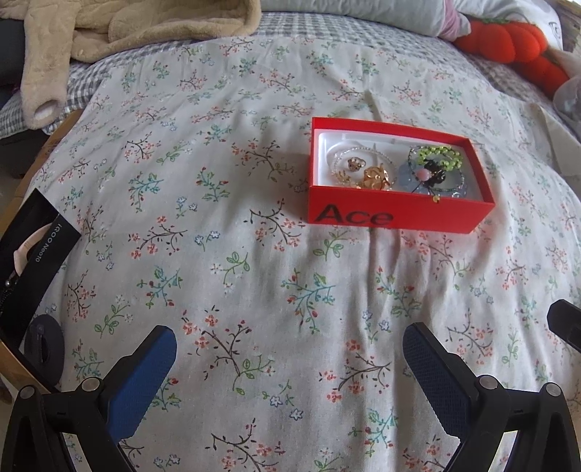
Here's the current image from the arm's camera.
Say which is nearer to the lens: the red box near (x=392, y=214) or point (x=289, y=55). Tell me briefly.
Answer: Should be the red box near (x=392, y=214).
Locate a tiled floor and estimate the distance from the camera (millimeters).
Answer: I don't see any tiled floor in this image.
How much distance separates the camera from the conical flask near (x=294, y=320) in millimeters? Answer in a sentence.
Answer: No conical flask in view, so I can't say.
